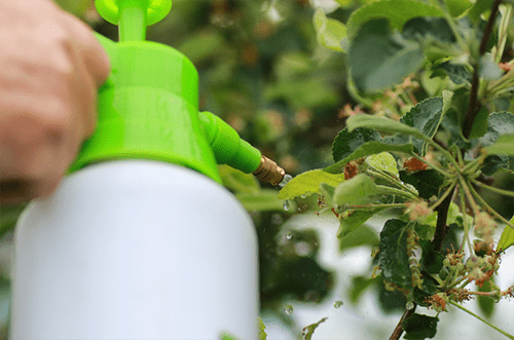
- How wide is the thin twig at column 442, row 222 from the gripper's point of view, in cm?
- approx. 0.6 cm
- How wide does the hand have to open to take the brass nozzle, in cm?
- approx. 1.2 cm
- Could you estimate how far the green leaf at column 369, row 151 is from the camera, in cm?
- approx. 39.6 cm
- Estimate the distance between the camera and the thin twig at column 442, row 222. In cm, please.
- approx. 42.5 cm
- depth from camera for the brass nozzle
In cm, please.
- approx. 48.5 cm
